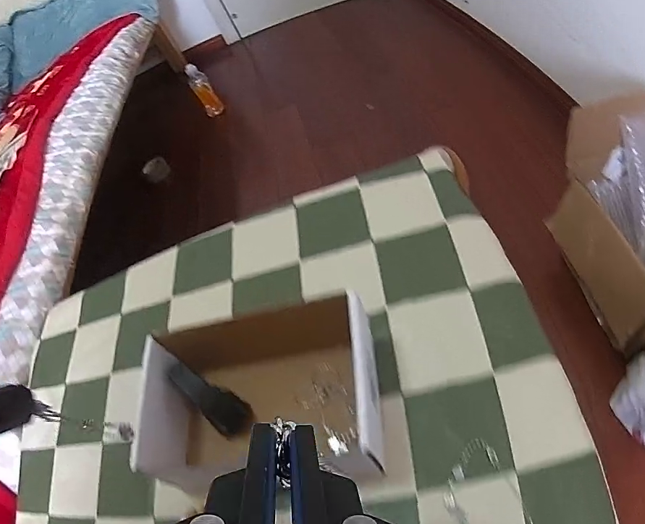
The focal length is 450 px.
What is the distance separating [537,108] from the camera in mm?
1157

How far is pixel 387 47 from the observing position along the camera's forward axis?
158.6cm

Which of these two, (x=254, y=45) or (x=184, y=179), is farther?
(x=254, y=45)

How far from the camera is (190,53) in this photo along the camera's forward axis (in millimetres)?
2095

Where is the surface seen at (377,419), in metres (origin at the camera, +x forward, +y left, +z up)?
(0.308, -0.041, -0.113)

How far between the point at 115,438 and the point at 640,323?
745 mm

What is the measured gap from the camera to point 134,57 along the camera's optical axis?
4.273ft

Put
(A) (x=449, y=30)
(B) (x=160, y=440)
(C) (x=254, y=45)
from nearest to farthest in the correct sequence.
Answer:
(B) (x=160, y=440), (A) (x=449, y=30), (C) (x=254, y=45)

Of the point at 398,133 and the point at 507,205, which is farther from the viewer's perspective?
the point at 398,133

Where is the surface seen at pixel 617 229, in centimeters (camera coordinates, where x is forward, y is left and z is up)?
(62.3, -48.8, 7.0)

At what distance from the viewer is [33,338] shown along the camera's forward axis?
1.808 ft

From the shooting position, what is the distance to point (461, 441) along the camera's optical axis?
299mm

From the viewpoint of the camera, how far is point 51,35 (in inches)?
59.65

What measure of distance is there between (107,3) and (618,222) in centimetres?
191.8

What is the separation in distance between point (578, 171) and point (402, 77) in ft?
2.782

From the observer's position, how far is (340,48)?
5.526ft

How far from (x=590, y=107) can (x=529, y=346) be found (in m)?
0.552

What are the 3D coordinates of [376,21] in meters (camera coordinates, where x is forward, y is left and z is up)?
(1.771, -0.258, 1.074)

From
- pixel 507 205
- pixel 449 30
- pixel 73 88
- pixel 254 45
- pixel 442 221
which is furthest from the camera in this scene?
pixel 254 45

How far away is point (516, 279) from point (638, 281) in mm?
388

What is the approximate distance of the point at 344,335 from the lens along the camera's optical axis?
36.5 centimetres

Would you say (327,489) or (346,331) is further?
(346,331)

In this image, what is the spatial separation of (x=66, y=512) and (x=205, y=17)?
2.230 m
